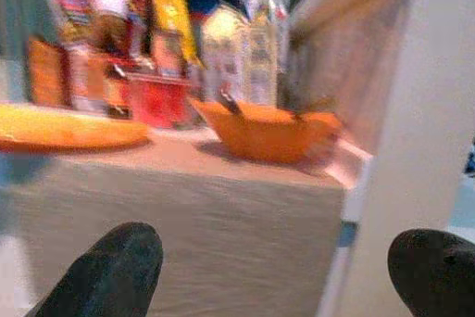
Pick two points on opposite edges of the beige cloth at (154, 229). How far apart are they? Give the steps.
Physical size ≈ 32.6 cm
Edges: (17, 190), (325, 279)
Size in the image = √((325 − 17)² + (279 − 190)²) = 321 px
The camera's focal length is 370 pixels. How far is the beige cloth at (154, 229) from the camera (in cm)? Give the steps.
Distance from the camera = focal length × physical size / size in the image = 370 × 32.6 / 321 = 37.6 cm
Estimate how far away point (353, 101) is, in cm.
43.0
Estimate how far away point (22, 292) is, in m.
0.42
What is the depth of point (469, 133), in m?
0.36
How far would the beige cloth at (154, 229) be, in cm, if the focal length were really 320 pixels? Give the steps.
Distance from the camera = focal length × physical size / size in the image = 320 × 32.6 / 321 = 32.5 cm
